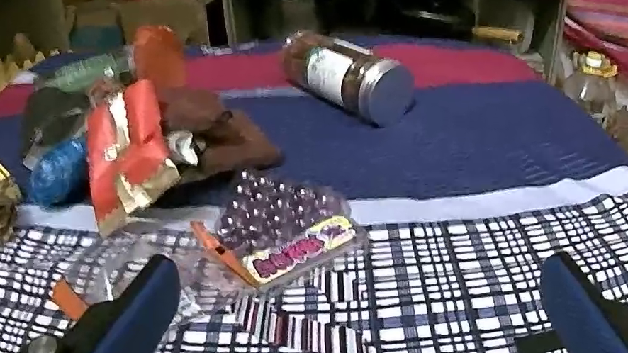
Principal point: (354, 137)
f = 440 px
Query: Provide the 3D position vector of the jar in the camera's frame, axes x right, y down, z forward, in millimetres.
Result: [-8, -41, 379]
